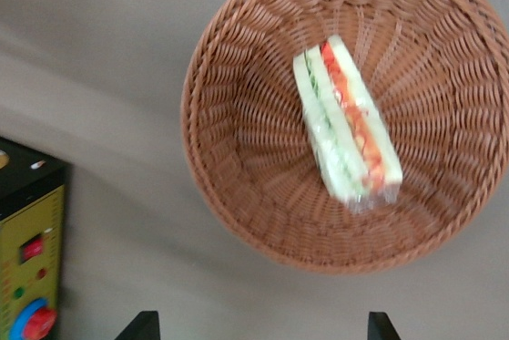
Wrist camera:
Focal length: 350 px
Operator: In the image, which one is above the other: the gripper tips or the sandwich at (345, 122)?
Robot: The sandwich at (345, 122).
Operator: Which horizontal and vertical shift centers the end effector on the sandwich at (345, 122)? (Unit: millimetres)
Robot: Right 53 millimetres, up 95 millimetres.
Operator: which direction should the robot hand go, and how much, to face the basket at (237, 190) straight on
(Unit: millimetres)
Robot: Left 45 millimetres, up 31 millimetres.
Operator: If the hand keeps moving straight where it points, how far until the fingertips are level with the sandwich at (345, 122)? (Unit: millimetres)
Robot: Around 124 millimetres.
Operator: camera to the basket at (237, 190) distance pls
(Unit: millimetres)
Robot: Around 372 millimetres.
